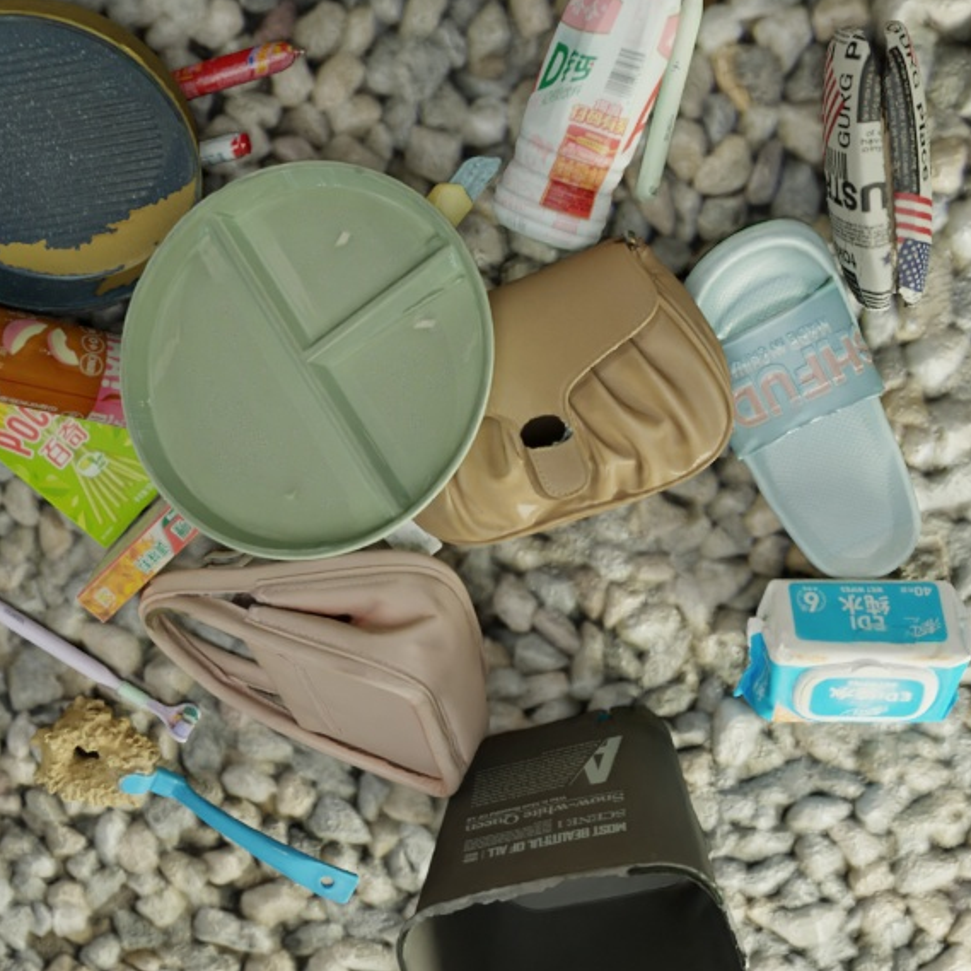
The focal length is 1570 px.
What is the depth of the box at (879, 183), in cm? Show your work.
Edges: (863, 31), (887, 310)
Actual size across the line of sight ≈ 15.8 cm
Size in pixels = √((887 - 863)² + (310 - 31)²) = 280 px
Distance from the camera = focal length · actual size / size in pixels = 1570 · 15.8 / 280 = 88.6 cm
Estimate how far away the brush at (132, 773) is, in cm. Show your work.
Edges: (65, 709), (347, 903)
Actual size across the line of sight ≈ 24.3 cm
Size in pixels = √((347 - 65)² + (903 - 709)²) = 342 px
Distance from the camera = focal length · actual size / size in pixels = 1570 · 24.3 / 342 = 111.6 cm
